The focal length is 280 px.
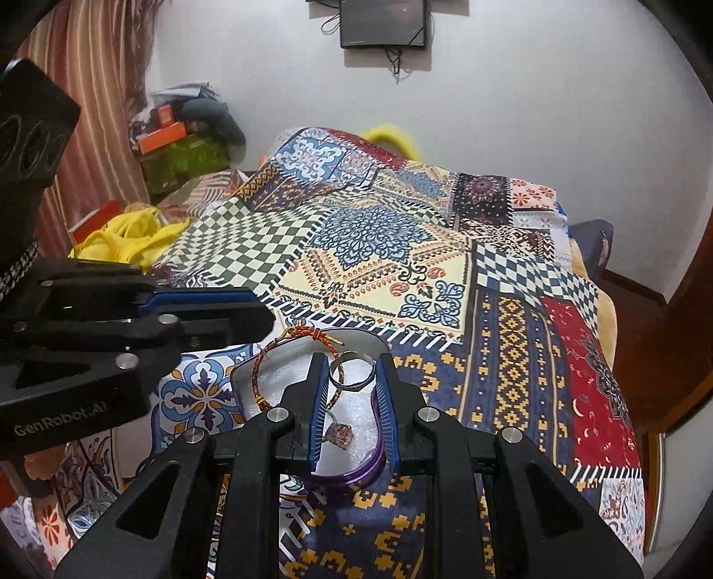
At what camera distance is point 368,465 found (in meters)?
0.112

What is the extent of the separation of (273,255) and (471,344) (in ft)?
0.706

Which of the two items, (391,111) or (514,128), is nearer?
(514,128)

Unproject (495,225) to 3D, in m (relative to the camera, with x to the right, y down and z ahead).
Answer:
(0.312, -0.147, 0.510)

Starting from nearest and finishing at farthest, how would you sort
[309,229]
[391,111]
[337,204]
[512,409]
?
[512,409] < [309,229] < [337,204] < [391,111]

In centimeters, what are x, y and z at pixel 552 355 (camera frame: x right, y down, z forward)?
(16.4, 4.8, 17.2)

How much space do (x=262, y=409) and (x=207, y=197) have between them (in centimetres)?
97.8

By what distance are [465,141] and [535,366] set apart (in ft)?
4.061

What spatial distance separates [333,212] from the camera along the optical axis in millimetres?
332

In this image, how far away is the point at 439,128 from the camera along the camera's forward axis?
3.473 ft

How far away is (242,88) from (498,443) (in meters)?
1.813

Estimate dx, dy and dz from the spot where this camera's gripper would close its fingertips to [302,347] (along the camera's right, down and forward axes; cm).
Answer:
(-3.0, -0.2, 4.6)

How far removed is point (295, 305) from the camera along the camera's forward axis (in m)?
0.240

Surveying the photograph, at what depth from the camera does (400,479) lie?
0.411ft

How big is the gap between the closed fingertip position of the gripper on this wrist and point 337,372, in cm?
3.8

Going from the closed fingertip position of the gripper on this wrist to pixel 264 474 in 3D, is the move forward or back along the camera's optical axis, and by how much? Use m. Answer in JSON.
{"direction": "back", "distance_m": 0.075}

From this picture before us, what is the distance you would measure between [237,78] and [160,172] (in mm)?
719

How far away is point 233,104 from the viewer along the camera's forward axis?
1.277 m

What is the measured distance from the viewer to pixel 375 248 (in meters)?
0.270

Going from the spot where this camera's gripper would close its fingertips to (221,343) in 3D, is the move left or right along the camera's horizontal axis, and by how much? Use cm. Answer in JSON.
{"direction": "left", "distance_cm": 4.9}

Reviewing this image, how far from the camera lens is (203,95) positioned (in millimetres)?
1131

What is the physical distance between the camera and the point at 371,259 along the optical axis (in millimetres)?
260

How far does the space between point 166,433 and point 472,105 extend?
1.394m

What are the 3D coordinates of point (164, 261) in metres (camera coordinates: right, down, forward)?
(-0.240, -0.044, 0.302)

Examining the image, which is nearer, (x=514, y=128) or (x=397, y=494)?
(x=397, y=494)

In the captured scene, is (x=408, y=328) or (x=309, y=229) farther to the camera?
(x=309, y=229)

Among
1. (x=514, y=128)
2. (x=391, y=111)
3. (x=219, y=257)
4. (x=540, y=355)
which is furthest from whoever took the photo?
(x=391, y=111)
